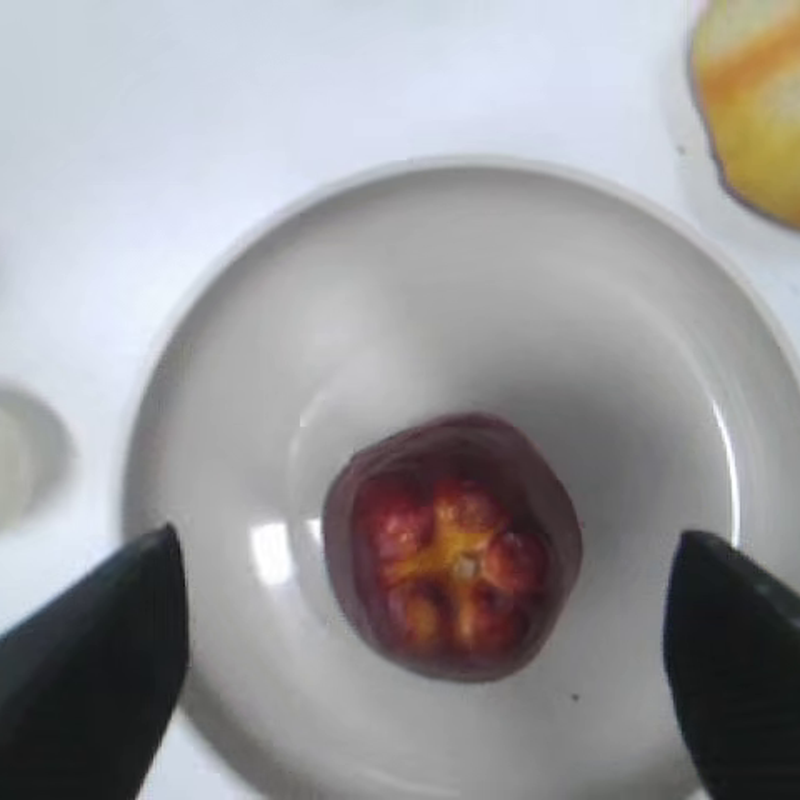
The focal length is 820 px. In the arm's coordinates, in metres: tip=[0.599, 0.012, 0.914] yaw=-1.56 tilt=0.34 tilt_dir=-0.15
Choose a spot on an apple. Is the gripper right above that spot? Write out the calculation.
Apple: at (452, 569)
Spot straight below the gripper: (404, 513)
Offset right in the image ≈ 0.011 m
Offset up in the image ≈ -0.011 m
Image right, in the arm's axes = (cos(yaw), sin(yaw)) = (cos(-1.56), sin(-1.56)) = (0.011, -1.000)
Image up, in the arm's axes = (-sin(yaw), cos(yaw)) = (1.000, 0.011)
Move = offset right × image right + offset up × image up = 0.011 × (0.011, -1.000) + (-0.011) × (1.000, 0.011) = (-0.011, -0.011) m
New position = tip + move = (0.599, 0.012) + (-0.011, -0.011) = (0.588, 0.001) m
Distance to move = √((-0.011)² + (-0.011)²) = 0.016 m
Lined up (within 0.02 m)? 0.016 < 0.02, so yes
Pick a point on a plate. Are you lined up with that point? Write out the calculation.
Plate: at (740, 384)
Spot straight below the gripper: (404, 513)
Offset right in the image ≈ 0.112 m
Offset up in the image ≈ 0.029 m
Image right, in the arm's axes = (cos(yaw), sin(yaw)) = (cos(-1.56), sin(-1.56)) = (0.011, -1.000)
Image up, in the arm's axes = (-sin(yaw), cos(yaw)) = (1.000, 0.011)
Move = offset right × image right + offset up × image up = 0.112 × (0.011, -1.000) + 0.029 × (1.000, 0.011) = (0.030, -0.112) m
New position = tip + move = (0.599, 0.012) + (0.030, -0.112) = (0.629, -0.100) m
Distance to move = √(0.030² + (-0.112)²) = 0.116 m
Lined up (within 0.02 m)? 0.116 ≥ 0.02, so no
